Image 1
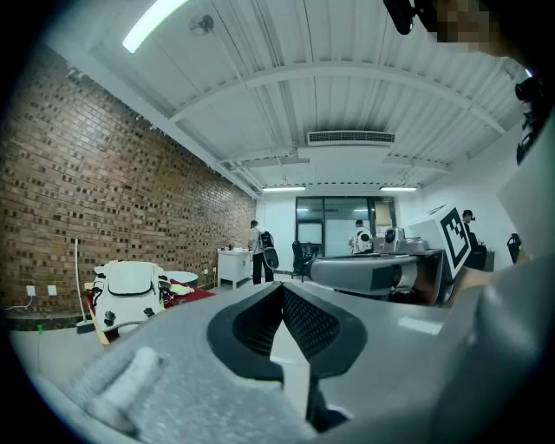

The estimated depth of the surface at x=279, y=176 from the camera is 360 centimeters.
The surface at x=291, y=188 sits 328 centimeters from the camera.
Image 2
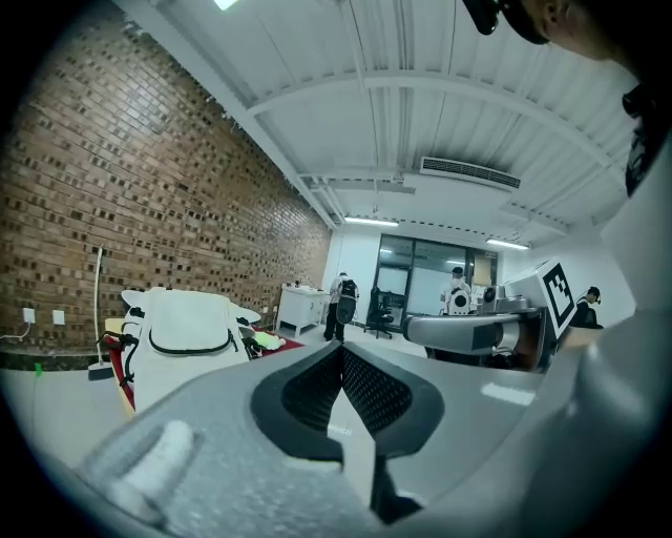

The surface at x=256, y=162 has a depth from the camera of 158 centimeters.
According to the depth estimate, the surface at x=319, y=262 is 385 centimeters from the camera.
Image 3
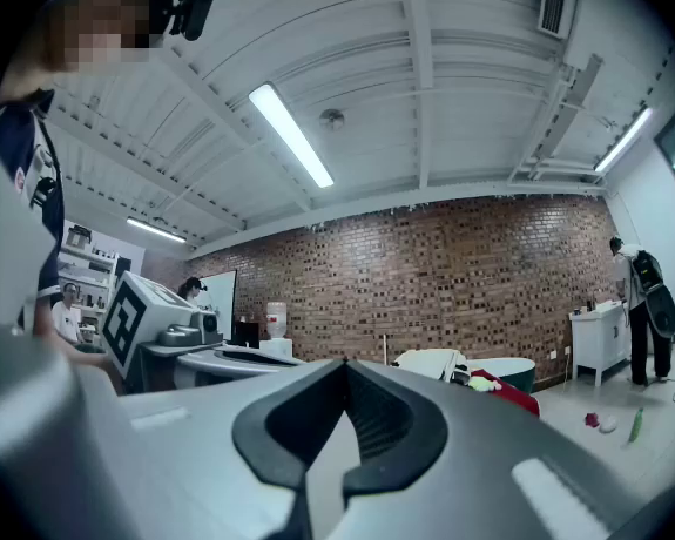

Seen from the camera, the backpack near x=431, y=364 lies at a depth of 71 centimeters.
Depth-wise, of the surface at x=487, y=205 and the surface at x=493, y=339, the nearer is the surface at x=493, y=339.
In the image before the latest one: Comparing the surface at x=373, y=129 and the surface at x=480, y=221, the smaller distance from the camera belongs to the surface at x=373, y=129.
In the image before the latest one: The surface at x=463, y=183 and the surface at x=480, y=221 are 188 centimeters apart.
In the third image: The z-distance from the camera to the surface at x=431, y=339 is 163 centimeters.
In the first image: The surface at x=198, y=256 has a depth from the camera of 204 centimeters.
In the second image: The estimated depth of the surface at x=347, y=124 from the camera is 151 centimeters.
